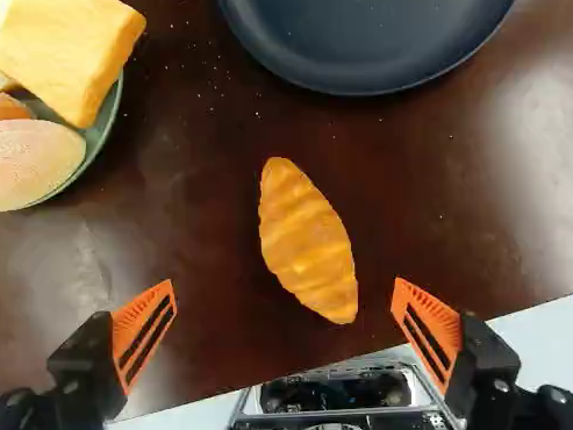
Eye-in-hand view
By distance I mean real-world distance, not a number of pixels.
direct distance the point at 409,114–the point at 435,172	2.1 in
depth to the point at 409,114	9.5 in
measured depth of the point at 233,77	10.3 in
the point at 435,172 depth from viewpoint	9.3 in
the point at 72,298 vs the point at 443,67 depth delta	1.8 in
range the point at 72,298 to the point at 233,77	10.5 in
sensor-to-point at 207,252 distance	10.1 in
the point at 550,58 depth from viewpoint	9.0 in
